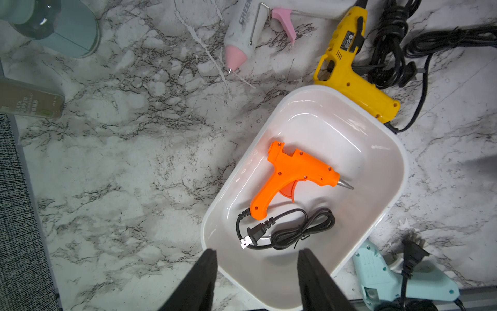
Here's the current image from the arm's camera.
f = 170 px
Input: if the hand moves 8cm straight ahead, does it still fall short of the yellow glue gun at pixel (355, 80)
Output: Yes
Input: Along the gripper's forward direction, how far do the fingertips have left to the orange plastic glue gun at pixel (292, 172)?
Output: Around 13.7cm
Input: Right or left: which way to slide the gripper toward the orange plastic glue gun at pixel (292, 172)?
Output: Right
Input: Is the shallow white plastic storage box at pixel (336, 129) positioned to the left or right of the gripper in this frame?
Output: Right
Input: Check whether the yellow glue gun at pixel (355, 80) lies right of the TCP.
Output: Yes
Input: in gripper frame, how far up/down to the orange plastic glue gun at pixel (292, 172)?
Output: 3.2cm down
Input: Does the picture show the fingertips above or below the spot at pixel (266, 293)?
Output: Above
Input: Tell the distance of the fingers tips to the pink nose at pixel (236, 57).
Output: Around 22.3cm
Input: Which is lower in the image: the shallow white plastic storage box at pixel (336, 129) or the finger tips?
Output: The finger tips
